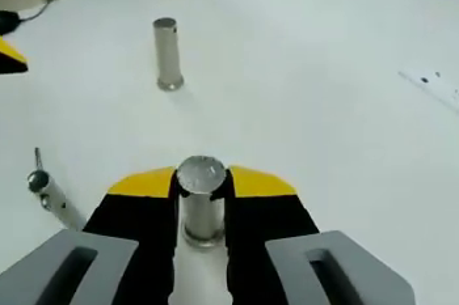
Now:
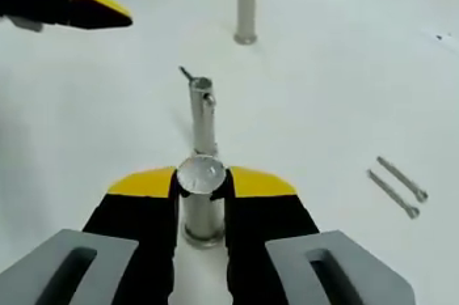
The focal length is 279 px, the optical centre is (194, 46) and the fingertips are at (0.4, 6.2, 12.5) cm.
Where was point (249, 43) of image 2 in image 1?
[175, 89]
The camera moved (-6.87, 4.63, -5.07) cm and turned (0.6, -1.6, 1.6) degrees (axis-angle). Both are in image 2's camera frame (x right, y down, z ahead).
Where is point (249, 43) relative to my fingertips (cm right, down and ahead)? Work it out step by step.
In image 1: (175, 89)
Lens distortion: small
With the camera's turn undone = (175, 89) rotated by (-0.6, 1.6, -1.6) degrees = (184, 92)
Disparity in x = 184 − 249 = -65 px
Pixels from centre = 184 − 194 = -10 px
Depth = (focal length × move right − pixels from centre × move ahead) / disparity = (279 × (-6.87) − (-10) × (-5.07)) / (-65) = (-1916.73 − 50.7) / (-65) = -1967.43 / (-65) = 30.3 cm
Right of the camera = (x − centre x) × depth / focal length = (249 − 194) × 30.3 / 279 = 6.0 cm
Down from the camera = (y − centre y) × depth / focal length = (43 − 46) × 30.3 / 279 = -0.3 cm
Offset = (right, down, depth) − fingertips = (6.0, -0.3, 30.3) − (0.4, 6.2, 12.5) = (5.6, -6.5, 17.8) cm
Would the fingertips close on that exact spot? no
